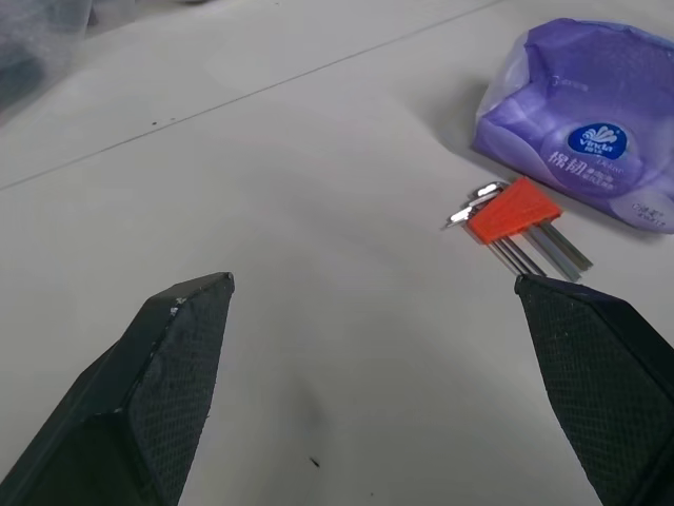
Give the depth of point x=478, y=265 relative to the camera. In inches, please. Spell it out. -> eight inches
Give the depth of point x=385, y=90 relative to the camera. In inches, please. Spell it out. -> eleven inches
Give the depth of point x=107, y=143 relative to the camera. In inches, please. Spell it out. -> nine inches
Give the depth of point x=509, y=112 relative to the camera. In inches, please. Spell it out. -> nine inches
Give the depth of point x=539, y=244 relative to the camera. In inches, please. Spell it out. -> eight inches
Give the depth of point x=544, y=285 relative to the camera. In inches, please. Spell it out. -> four inches
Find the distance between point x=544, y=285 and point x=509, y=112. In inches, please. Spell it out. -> seven inches
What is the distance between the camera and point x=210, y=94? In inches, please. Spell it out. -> ten inches
